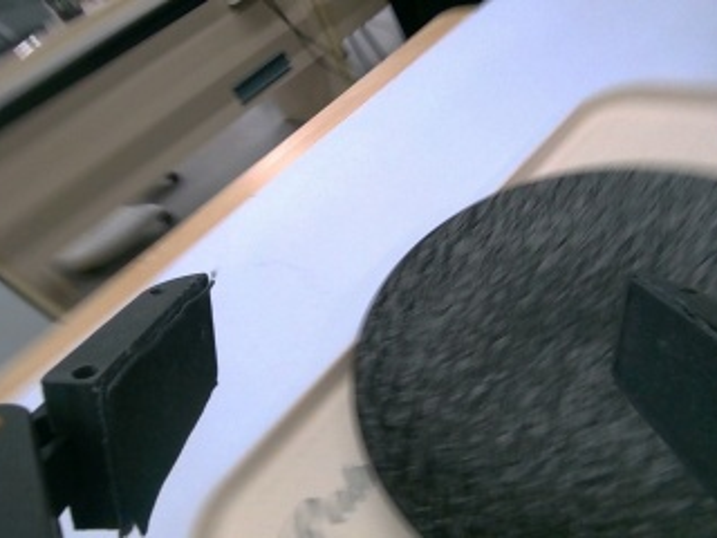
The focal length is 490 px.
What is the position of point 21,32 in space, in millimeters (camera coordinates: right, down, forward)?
(-1125, -789, 1614)

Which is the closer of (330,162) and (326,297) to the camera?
(326,297)

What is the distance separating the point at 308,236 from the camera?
0.37 m

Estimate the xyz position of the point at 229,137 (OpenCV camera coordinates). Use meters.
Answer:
(-0.582, -0.593, 2.198)

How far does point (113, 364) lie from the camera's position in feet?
0.22

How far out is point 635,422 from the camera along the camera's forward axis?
0.571 feet

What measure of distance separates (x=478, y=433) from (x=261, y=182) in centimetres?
37.6

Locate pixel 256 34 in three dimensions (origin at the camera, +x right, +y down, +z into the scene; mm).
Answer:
(-296, -680, 1407)

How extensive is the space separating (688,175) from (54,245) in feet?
4.55

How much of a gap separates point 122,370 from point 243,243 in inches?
13.23

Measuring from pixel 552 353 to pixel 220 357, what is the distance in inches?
7.96

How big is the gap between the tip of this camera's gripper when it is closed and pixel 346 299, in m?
0.19

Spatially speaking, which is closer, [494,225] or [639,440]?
[639,440]

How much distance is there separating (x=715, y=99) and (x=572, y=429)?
0.768ft

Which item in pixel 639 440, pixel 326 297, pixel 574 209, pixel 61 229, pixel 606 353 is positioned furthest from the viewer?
pixel 61 229

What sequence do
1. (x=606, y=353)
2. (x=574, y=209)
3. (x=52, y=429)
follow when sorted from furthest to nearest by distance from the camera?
(x=574, y=209) > (x=606, y=353) > (x=52, y=429)

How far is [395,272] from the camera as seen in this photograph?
10.26 inches

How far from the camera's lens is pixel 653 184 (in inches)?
9.18

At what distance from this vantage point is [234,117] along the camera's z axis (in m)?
1.46

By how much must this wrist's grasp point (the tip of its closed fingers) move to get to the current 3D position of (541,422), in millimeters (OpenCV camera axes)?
(60, 52, 73)

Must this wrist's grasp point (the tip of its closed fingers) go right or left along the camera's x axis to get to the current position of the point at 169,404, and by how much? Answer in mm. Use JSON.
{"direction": "left", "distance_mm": 41}

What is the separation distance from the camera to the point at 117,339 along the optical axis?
2.90 inches

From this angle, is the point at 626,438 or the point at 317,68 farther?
the point at 317,68

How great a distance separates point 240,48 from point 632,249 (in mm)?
1408

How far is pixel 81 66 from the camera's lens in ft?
3.00

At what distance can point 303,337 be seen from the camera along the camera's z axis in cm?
29.5

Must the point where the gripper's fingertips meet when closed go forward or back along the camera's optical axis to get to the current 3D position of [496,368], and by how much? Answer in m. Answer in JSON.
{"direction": "forward", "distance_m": 0.094}
